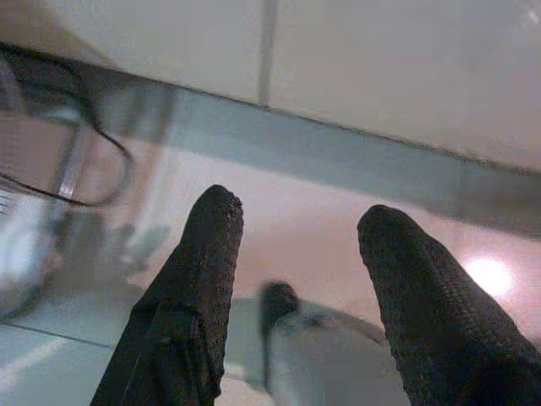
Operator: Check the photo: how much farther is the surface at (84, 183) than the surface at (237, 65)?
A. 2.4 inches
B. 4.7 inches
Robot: B. 4.7 inches
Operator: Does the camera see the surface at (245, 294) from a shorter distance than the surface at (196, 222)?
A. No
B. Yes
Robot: A. No
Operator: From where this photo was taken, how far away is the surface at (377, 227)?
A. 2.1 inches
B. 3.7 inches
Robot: B. 3.7 inches
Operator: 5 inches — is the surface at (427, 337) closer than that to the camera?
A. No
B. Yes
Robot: B. Yes
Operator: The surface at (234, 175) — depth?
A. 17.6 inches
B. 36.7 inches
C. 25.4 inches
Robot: C. 25.4 inches
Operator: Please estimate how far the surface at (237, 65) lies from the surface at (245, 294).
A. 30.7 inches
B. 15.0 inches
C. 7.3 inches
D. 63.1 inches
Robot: B. 15.0 inches
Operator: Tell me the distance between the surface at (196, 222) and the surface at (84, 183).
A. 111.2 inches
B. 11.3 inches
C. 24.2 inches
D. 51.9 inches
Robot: C. 24.2 inches
